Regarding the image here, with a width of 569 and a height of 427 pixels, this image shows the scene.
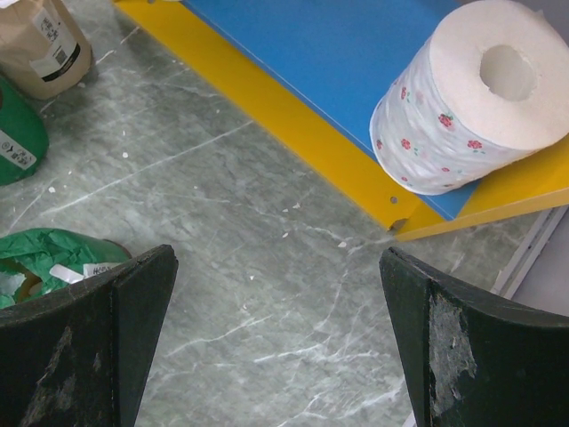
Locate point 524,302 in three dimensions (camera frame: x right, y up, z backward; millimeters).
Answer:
(320, -126, -473)

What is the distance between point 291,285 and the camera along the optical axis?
1.432ft

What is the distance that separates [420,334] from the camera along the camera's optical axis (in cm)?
10.9

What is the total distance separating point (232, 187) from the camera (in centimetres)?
45.0

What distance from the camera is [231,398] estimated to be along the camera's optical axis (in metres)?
0.404

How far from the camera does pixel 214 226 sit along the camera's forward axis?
0.438m

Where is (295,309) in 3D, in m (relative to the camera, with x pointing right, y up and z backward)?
(0.005, -0.121, -0.432)

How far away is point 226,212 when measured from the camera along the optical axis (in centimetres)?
44.3

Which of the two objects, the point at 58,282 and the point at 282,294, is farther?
the point at 282,294

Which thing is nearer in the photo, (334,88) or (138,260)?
(138,260)

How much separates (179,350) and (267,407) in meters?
0.123

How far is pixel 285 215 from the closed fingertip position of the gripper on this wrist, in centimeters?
30.2

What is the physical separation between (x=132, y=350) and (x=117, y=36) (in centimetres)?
49.5

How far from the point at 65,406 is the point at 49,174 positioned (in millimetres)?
438

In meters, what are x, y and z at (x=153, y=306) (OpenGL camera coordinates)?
(-0.049, -0.034, -0.123)

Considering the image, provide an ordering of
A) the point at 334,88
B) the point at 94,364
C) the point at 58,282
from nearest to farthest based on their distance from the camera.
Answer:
the point at 94,364 → the point at 58,282 → the point at 334,88

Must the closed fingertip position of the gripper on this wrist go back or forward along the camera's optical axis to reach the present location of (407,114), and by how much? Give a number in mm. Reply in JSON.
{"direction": "forward", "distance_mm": 105}

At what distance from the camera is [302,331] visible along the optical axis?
42.8 cm

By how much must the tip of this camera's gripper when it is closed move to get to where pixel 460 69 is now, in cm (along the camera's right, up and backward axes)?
(11.0, 10.6, -7.0)

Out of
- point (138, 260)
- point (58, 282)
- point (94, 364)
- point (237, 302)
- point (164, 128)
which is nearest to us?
point (94, 364)

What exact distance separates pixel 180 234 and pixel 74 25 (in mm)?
279

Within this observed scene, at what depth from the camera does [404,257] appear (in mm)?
128

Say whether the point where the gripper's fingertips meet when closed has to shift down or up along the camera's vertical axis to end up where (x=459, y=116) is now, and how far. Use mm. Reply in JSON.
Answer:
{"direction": "up", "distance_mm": 75}

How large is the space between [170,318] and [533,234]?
505 mm

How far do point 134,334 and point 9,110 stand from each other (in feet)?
1.231

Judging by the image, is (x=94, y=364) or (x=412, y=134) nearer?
(x=94, y=364)

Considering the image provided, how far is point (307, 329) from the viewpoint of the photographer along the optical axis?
42.9cm
